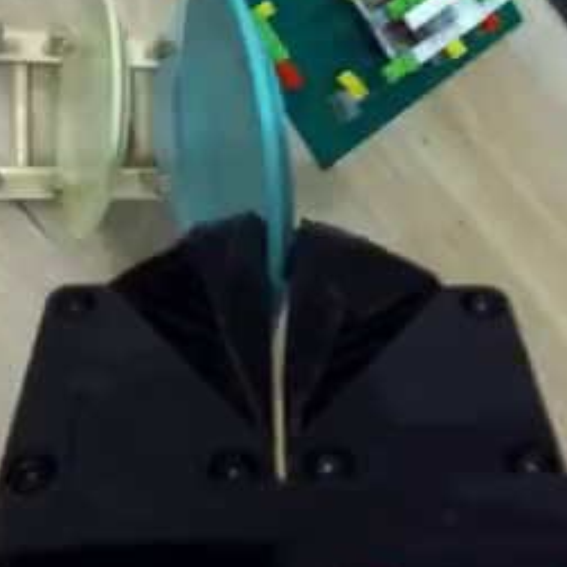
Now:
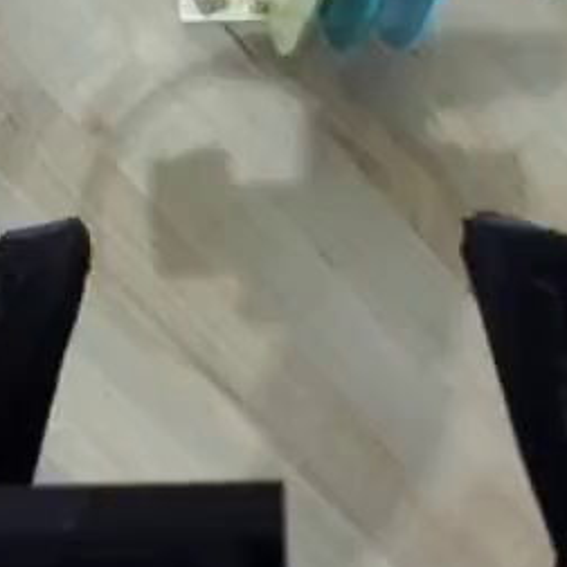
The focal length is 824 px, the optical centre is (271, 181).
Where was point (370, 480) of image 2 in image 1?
out of view
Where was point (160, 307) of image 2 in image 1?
out of view
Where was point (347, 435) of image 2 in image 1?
out of view
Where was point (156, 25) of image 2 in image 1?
out of view
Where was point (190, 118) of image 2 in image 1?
out of view
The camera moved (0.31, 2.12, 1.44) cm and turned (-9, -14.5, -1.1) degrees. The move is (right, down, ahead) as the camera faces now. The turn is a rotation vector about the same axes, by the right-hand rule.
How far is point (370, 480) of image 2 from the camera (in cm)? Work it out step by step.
Same point in image 1: out of view, so can't triangulate
Depth by eye ≈ 46.0 cm
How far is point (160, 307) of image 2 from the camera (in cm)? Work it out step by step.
Same point in image 1: out of view, so can't triangulate
Depth by eye ≈ 44.0 cm
